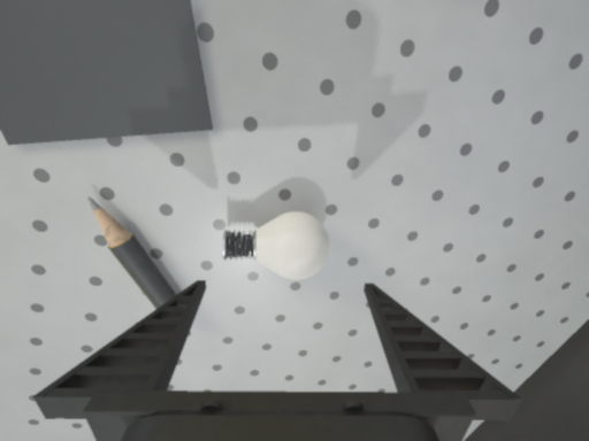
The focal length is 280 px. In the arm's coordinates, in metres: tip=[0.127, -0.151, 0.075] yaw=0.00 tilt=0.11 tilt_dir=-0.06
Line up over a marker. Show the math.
Marker: at (134, 257)
Going straight down, the gripper lands at: (282, 263)
Gap right in the picture ≈ -0.079 m
Gap up in the picture ≈ -0.008 m, ignoring height (the point only appears above the landing spot because of the viewpoint)
Picture right, in the arm's axes = (cos(yaw), sin(yaw)) = (cos(0.00), sin(0.00)) = (1.000, 0.000)
Picture up, in the arm's axes = (-sin(yaw), cos(yaw)) = (0.000, 1.000)
Move = gap right * picture right + gap up * picture up = -0.079 * (1.000, 0.000) + (-0.008) * (0.000, 1.000) = (-0.079, -0.008) m
Target = tip + move = (0.127, -0.151) + (-0.079, -0.008) = (0.048, -0.159) m
Distance to move = sqrt((-0.079)^2 + (-0.008)^2) = 0.079 m
Lined up to begin with (within 0.02 m)? 0.079 >= 0.02, so no
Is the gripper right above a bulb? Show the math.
Bulb: at (283, 245)
Going straight down, the gripper lands at: (282, 263)
Gap right in the picture ≈ 0.001 m
Gap up in the picture ≈ 0.009 m
Picture right, in the arm's axes = (cos(yaw), sin(yaw)) = (cos(0.00), sin(0.00)) = (1.000, 0.000)
Picture up, in the arm's axes = (-sin(yaw), cos(yaw)) = (0.000, 1.000)
Move = gap right * picture right + gap up * picture up = 0.001 * (1.000, 0.000) + 0.009 * (0.000, 1.000) = (0.001, 0.009) m
Target = tip + move = (0.127, -0.151) + (0.001, 0.009) = (0.128, -0.142) m
Distance to move = sqrt(0.001^2 + 0.009^2) = 0.009 m
Lined up (within 0.02 m)? 0.009 < 0.02, so yes
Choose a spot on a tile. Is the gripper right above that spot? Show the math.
Tile: at (99, 70)
Going straight down, the gripper lands at: (282, 263)
Gap right in the picture ≈ -0.079 m
Gap up in the picture ≈ 0.083 m
Picture right, in the arm's axes = (cos(yaw), sin(yaw)) = (cos(0.00), sin(0.00)) = (1.000, 0.000)
Picture up, in the arm's axes = (-sin(yaw), cos(yaw)) = (0.000, 1.000)
Move = gap right * picture right + gap up * picture up = -0.079 * (1.000, 0.000) + 0.083 * (0.000, 1.000) = (-0.079, 0.083) m
Target = tip + move = (0.127, -0.151) + (-0.079, 0.083) = (0.048, -0.068) m
Distance to move = sqrt((-0.079)^2 + 0.083^2) = 0.115 m
Lined up (within 0.02 m)? 0.115 >= 0.02, so no
